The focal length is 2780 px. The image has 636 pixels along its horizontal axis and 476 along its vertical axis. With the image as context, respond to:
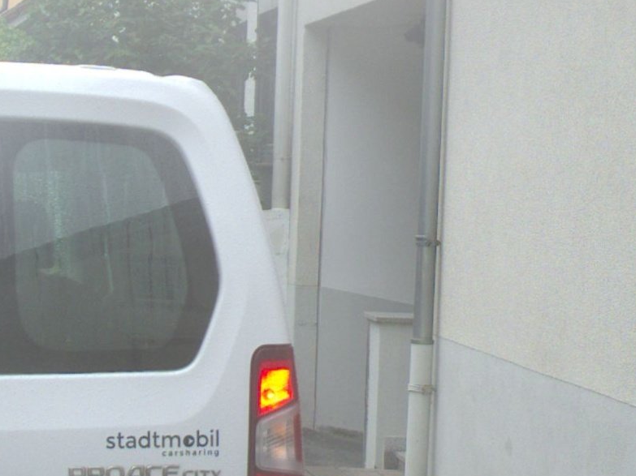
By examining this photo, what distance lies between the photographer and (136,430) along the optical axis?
19.0ft

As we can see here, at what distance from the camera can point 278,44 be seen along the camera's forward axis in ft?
73.9

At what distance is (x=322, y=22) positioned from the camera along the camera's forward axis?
64.6 feet

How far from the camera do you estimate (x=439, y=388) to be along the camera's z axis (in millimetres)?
13917

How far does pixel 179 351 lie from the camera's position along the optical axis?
5.85 meters

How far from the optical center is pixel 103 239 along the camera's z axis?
5887mm

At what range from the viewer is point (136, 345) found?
5.84 meters

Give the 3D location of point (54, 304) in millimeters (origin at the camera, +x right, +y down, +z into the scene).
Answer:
(-549, 139, 5800)

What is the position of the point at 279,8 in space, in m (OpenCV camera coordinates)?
(-0.32, -1.86, 22.68)

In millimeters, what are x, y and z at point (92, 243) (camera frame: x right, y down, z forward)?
(-475, 12, 5861)

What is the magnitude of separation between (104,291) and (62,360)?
0.17 metres

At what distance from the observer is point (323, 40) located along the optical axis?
19.7m

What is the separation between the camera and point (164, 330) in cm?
586
